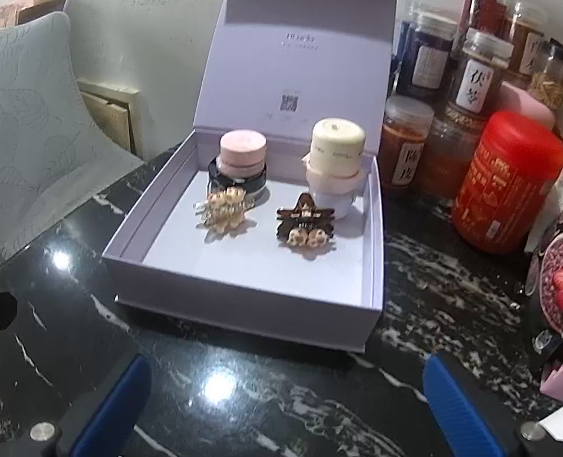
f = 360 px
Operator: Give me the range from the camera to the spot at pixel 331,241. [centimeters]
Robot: 37.2
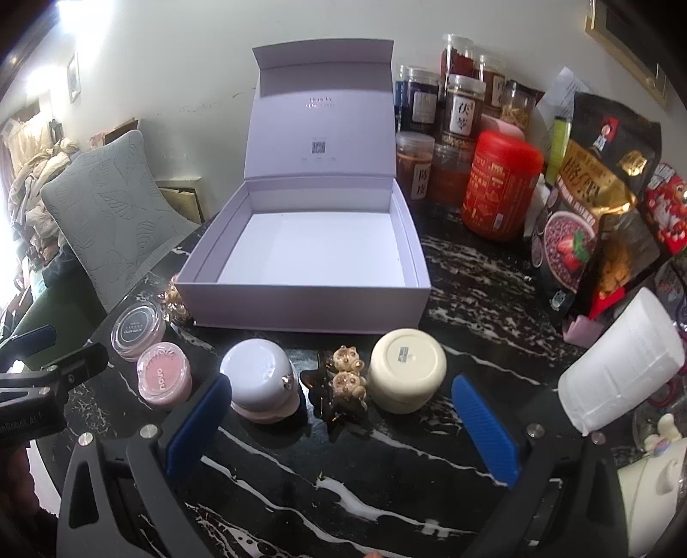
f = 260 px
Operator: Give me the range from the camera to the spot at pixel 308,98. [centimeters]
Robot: 32.0
